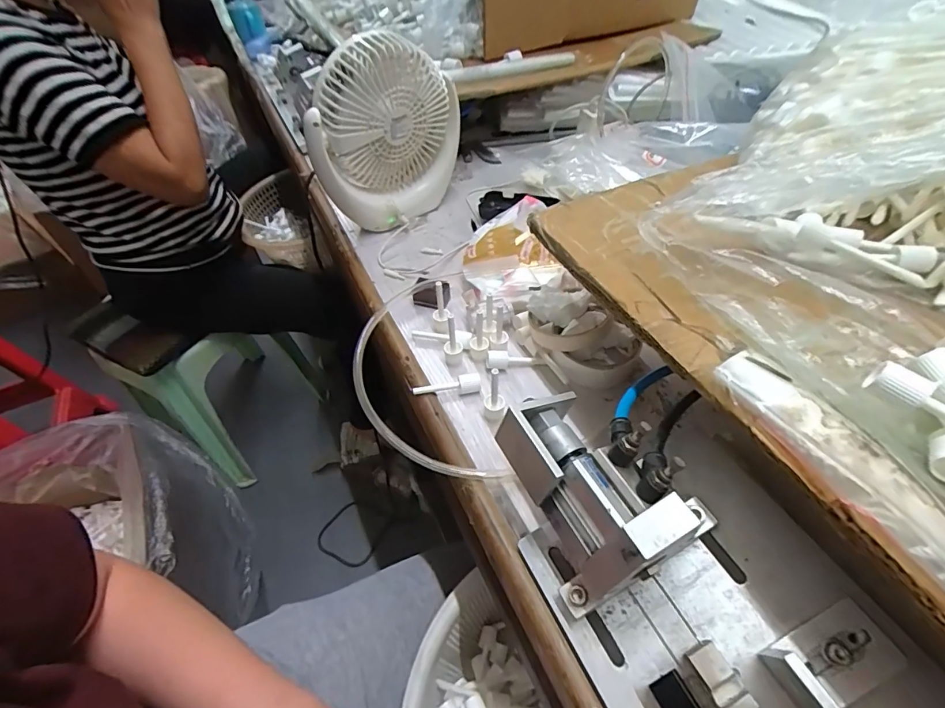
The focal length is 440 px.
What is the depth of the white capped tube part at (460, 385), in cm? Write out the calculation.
Edges: (412, 389), (480, 383)
Physical size ≈ 6.7 cm
Apparent size = √((480 − 412)² + (389 − 383)²) = 68 px
Distance = focal length × physical size ÷ apparent size = 440 × 6.7 ÷ 68 = 43.4 cm
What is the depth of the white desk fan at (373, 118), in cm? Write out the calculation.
Edges: (381, 30), (381, 232)
Physical size ≈ 25.7 cm
Apparent size = 232 − 30 = 202 px
Distance = focal length × physical size ÷ apparent size = 440 × 25.7 ÷ 202 = 56.0 cm
